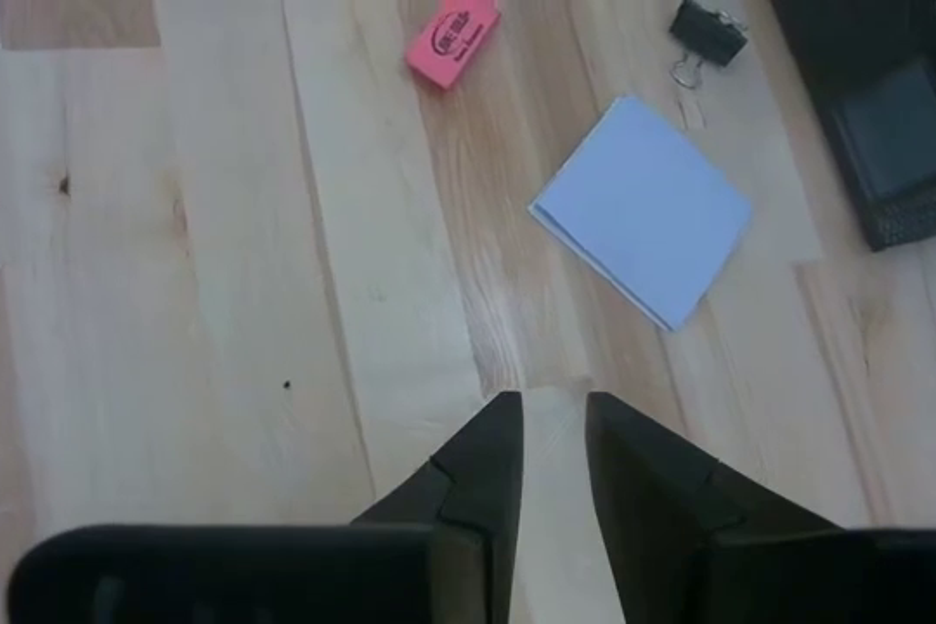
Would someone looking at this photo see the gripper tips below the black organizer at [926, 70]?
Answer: yes
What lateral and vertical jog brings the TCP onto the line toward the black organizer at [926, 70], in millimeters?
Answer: 222 mm to the right; 73 mm up
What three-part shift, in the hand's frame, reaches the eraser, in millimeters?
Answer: 33 mm to the left; 77 mm up; 148 mm forward
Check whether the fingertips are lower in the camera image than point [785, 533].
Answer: no
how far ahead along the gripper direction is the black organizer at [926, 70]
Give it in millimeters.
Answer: 238 mm
